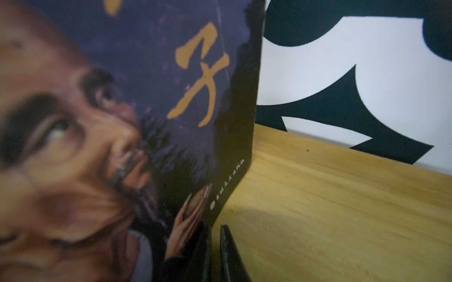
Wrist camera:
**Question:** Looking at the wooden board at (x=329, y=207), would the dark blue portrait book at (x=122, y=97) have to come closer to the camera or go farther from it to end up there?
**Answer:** farther

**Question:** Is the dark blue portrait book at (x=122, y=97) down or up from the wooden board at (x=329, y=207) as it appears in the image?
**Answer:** up

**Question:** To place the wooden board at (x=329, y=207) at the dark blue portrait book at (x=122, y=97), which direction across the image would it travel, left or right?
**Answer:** left

